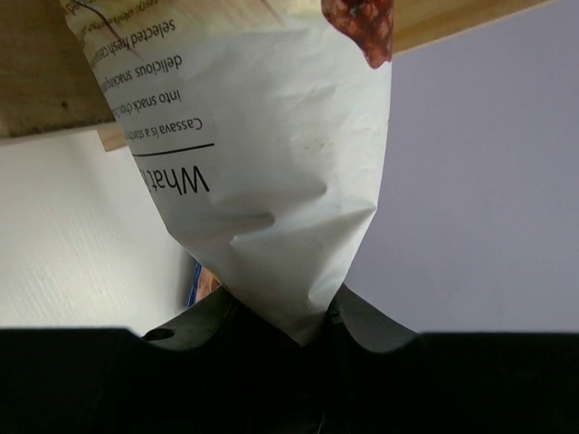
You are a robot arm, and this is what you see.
(1) depth of the surface at (250, 52)
I need it in cm.
Solution: 8 centimeters.
(2) depth of the surface at (442, 287)
I need it in cm.
Solution: 67 centimeters.
(3) depth of the surface at (228, 283)
I need it in cm.
Solution: 10 centimeters.
(4) depth of the surface at (457, 294)
I need it in cm.
Solution: 66 centimeters.
(5) depth of the surface at (322, 293)
I need it in cm.
Solution: 10 centimeters.
(6) depth of the surface at (181, 19)
I need it in cm.
Solution: 8 centimeters.
